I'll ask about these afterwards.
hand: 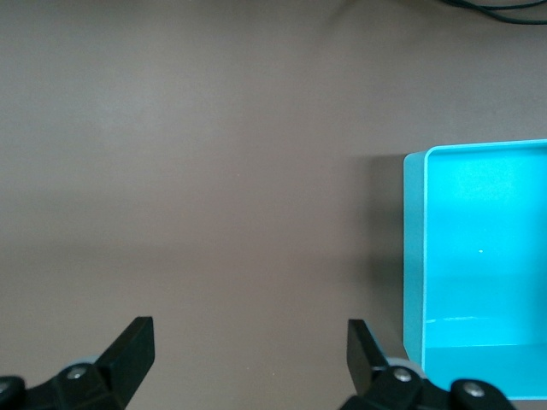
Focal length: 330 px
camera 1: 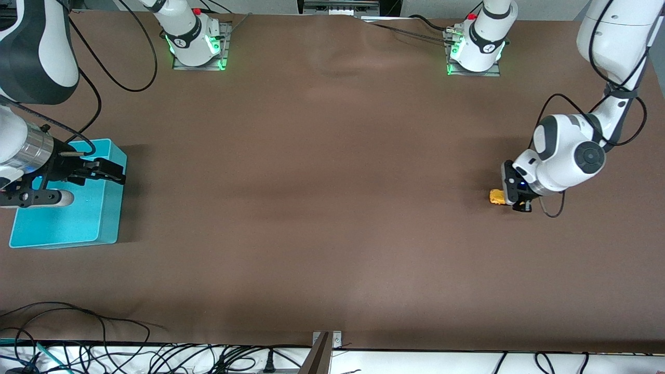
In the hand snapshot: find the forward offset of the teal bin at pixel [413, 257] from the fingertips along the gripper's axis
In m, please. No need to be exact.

0.27 m

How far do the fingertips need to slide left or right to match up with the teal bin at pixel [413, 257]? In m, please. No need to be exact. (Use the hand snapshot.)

0.20 m right

